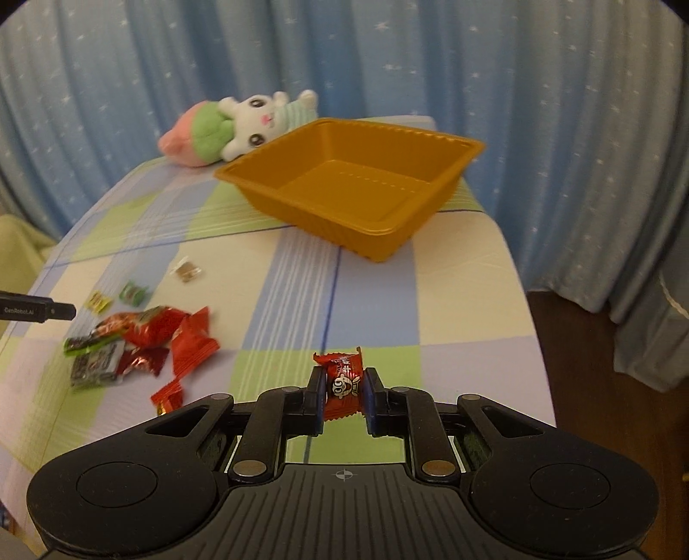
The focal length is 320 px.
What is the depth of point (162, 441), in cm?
6.0
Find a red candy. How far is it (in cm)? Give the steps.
Pixel: (343, 368)
Endpoints: (336, 353), (347, 416)
Size in pixels = √((347 − 336)² + (416 − 353)²) = 64 px
Physical size ≈ 2.9 cm
Distance from the camera = focal length × physical size / size in pixels = 320 × 2.9 / 64 = 14.5 cm
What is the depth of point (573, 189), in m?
0.808
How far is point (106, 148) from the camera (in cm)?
76.0
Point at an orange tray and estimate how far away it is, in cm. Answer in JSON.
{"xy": [357, 183], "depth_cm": 41.7}
